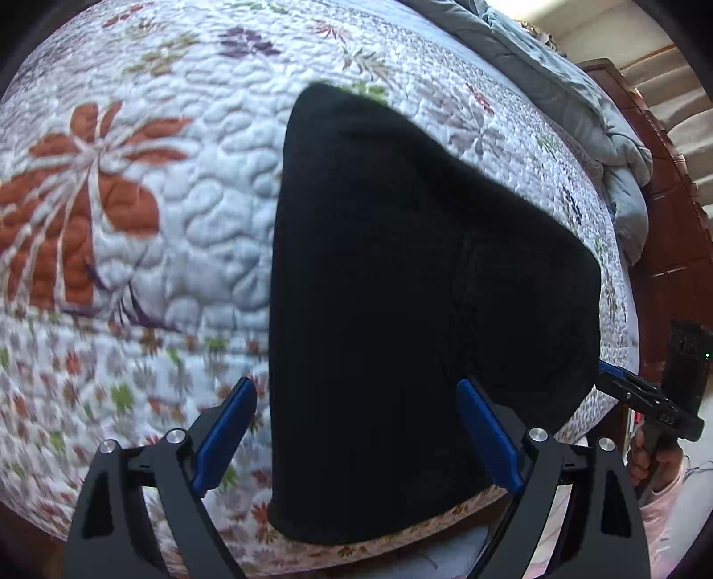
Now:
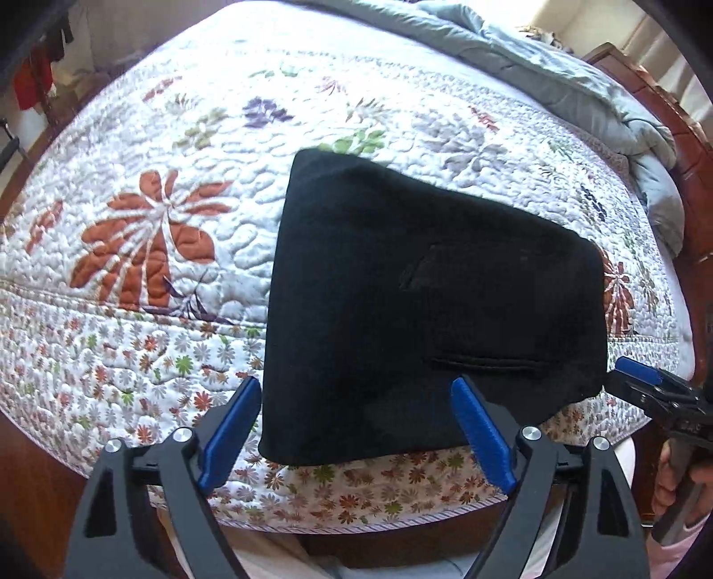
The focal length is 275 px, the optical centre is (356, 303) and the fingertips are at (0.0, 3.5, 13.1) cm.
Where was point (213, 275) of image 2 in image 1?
[156, 256]
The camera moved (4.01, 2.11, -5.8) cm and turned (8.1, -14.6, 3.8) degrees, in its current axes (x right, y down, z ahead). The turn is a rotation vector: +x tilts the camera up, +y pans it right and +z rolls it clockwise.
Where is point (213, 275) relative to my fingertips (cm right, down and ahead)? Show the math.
Same point in image 1: (156, 256)
Lens distortion: too large to triangulate
Estimated depth ≈ 19.1 cm
Right of the camera ≈ -11.0 cm
Down from the camera ≈ -2.2 cm
From the fingertips = (right, down, depth) − fingertips = (-11.0, -2.2, 19.1) − (0.0, 3.5, 13.1) = (-11.0, -5.7, 6.0) cm
Would closing now pinch that exact spot? no
